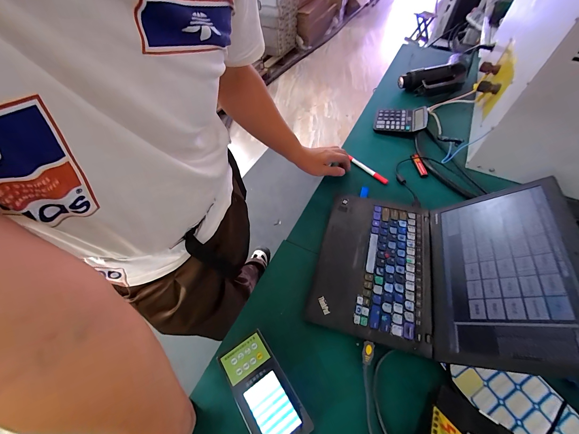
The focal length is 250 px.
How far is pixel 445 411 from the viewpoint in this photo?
319mm

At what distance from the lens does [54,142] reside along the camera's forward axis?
17.3cm

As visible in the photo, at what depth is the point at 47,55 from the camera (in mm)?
151

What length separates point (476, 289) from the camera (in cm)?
39.1

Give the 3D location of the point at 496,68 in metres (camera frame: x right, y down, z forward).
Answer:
(0.596, -0.427, 0.707)

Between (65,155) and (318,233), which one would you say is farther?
(318,233)

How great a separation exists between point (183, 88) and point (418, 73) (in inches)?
37.00

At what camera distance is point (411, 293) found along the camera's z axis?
0.436 metres

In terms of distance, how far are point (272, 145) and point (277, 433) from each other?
50.9 centimetres

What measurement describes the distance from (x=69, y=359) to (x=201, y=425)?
265mm

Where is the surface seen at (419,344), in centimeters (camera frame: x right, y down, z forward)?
(20.5, 20.2, 38.8)

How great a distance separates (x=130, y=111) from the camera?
0.697 feet

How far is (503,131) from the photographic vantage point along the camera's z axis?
0.781 m

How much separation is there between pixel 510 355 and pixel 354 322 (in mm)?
201

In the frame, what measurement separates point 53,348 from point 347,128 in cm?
227.2

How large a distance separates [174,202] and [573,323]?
51.7 centimetres

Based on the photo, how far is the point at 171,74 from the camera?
22.6 centimetres

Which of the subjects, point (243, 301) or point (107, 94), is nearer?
point (107, 94)

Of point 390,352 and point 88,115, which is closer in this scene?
point 88,115

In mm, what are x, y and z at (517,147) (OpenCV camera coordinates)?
(679, -207, 732)

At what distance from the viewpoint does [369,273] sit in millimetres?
465

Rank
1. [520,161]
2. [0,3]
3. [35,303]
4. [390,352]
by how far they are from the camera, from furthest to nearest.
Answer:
[520,161] > [390,352] > [35,303] > [0,3]

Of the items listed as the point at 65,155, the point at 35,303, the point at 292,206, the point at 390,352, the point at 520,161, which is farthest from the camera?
the point at 292,206
